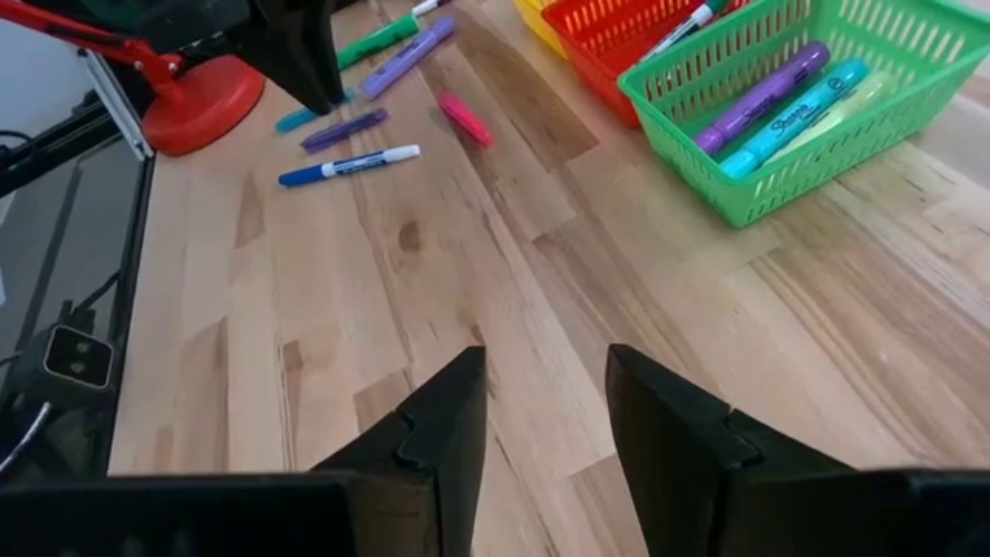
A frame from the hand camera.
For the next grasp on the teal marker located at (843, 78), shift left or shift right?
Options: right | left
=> right
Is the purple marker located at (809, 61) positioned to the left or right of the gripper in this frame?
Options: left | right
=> right
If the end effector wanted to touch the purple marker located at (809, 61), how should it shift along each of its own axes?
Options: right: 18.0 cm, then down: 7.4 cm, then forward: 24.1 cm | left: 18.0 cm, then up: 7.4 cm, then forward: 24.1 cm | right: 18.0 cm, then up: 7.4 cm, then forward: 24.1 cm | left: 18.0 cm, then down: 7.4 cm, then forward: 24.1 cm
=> right: 18.0 cm, then up: 7.4 cm, then forward: 24.1 cm
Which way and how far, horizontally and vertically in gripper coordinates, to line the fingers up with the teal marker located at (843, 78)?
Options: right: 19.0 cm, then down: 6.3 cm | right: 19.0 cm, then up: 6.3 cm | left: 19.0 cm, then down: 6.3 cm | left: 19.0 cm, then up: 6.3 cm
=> right: 19.0 cm, then up: 6.3 cm
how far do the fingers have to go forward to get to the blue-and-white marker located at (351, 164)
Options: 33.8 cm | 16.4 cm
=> 33.8 cm
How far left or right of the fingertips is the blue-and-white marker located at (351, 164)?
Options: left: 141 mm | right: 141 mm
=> left: 141 mm
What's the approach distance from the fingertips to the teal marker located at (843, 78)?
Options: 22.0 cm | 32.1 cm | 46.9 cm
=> 22.0 cm
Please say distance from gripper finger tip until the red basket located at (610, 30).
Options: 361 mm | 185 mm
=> 361 mm
